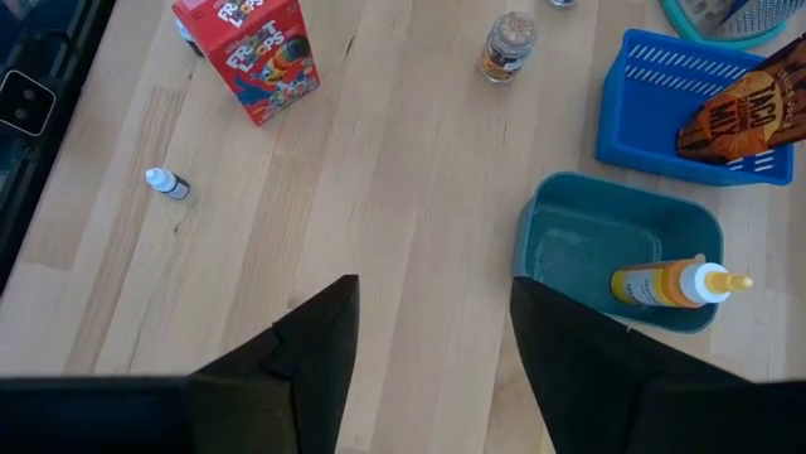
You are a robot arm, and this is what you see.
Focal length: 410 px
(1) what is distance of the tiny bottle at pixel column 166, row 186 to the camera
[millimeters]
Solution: Around 333 millimeters.
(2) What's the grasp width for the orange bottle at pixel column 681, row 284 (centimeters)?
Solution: Somewhere near 3.5 centimeters.
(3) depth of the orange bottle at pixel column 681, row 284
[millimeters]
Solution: I'd estimate 285 millimeters.
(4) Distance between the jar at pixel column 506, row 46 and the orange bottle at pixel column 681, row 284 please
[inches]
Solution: Close to 9.1 inches.
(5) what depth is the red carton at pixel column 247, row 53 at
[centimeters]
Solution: 28.7 centimeters or so.
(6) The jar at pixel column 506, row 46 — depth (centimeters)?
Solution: It's roughly 35.0 centimeters from the lens.
